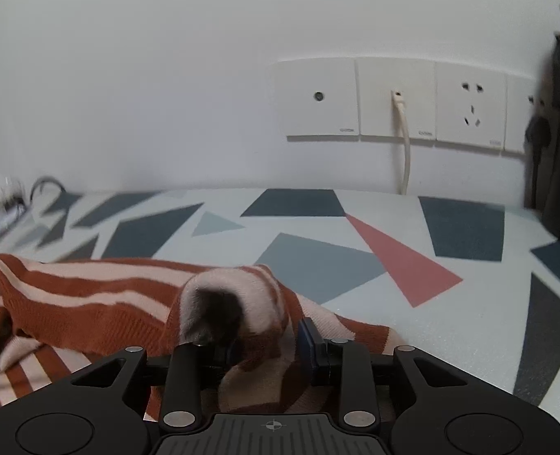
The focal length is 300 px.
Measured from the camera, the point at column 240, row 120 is 35.5 cm away.
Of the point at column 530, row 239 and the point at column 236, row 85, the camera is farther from the point at column 236, row 85.
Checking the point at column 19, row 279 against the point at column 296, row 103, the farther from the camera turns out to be the point at column 296, row 103.
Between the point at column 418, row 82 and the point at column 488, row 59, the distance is 9.0 cm.
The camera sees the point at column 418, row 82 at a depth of 26.9 cm.
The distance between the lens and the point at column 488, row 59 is 23.1 cm.
